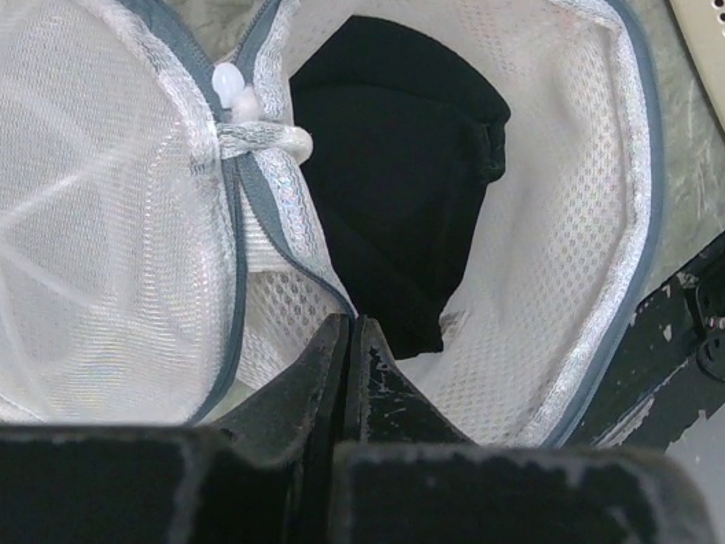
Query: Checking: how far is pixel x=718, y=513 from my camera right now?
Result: 474 mm
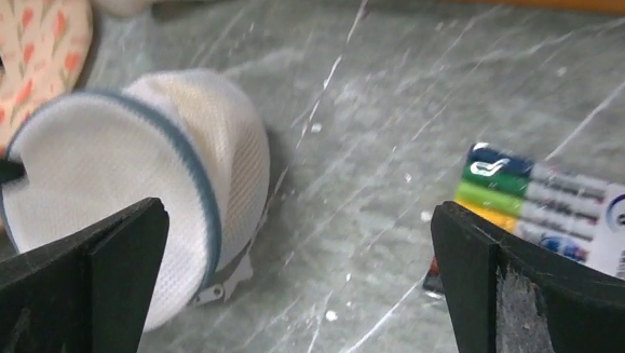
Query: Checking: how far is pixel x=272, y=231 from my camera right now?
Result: 365 mm
